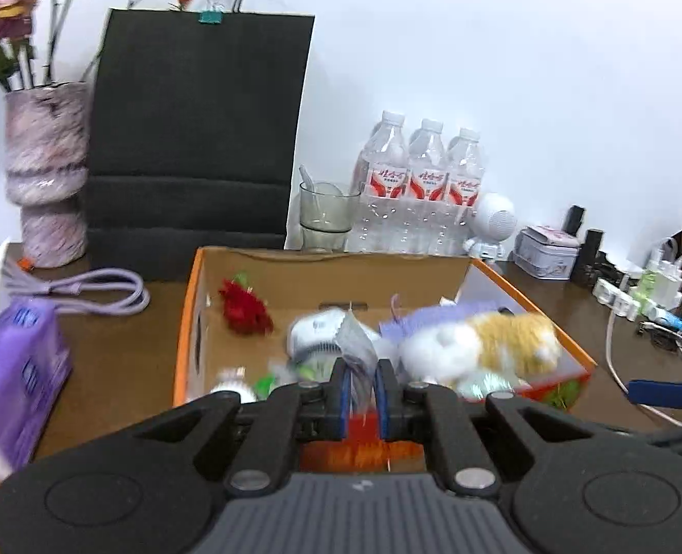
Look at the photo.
Estimate how far from the lens the spot at pixel (544, 82) is. Reply in plain English.

21.2 inches.

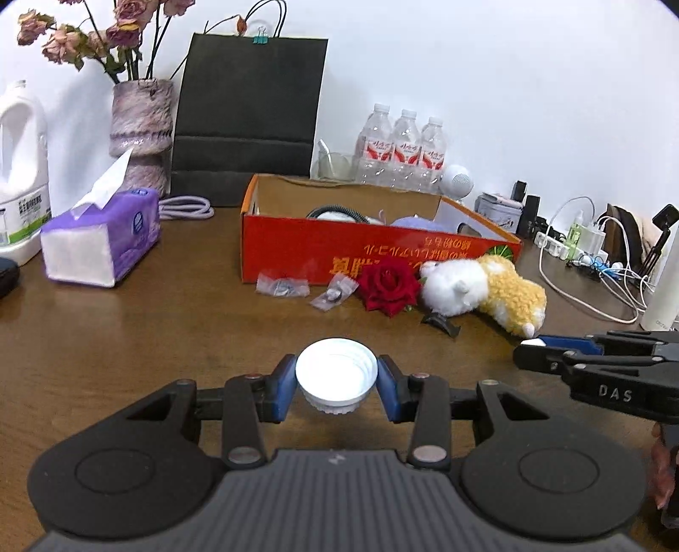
Estimate how far from the lens the red cardboard box located at (323, 255) is. Reply in plain English.

11.9 inches.

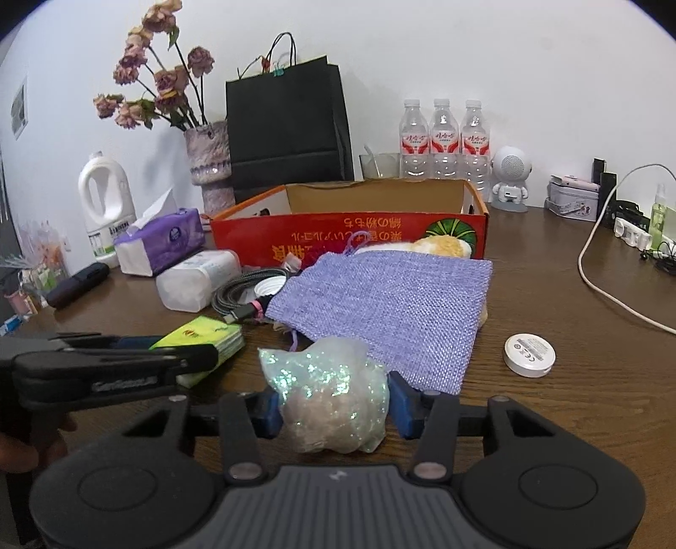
Estimate how far from the lens the small white round tin located at (528, 355) is. Reply in plain English.

7.5 inches.

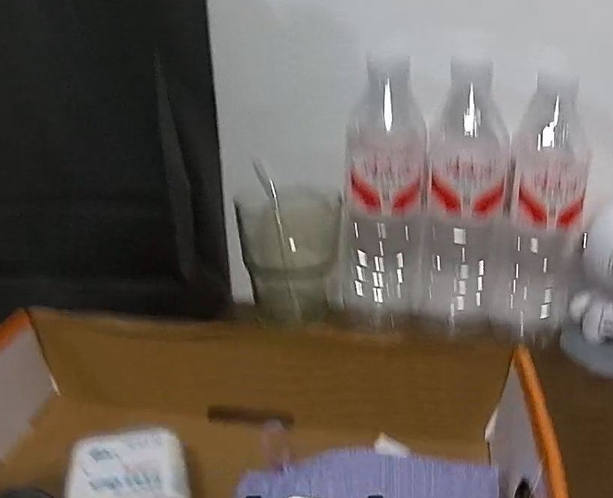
Estimate how far from the lens the white packet located at (130, 476) is. Reply in plain English.

9.5 inches.

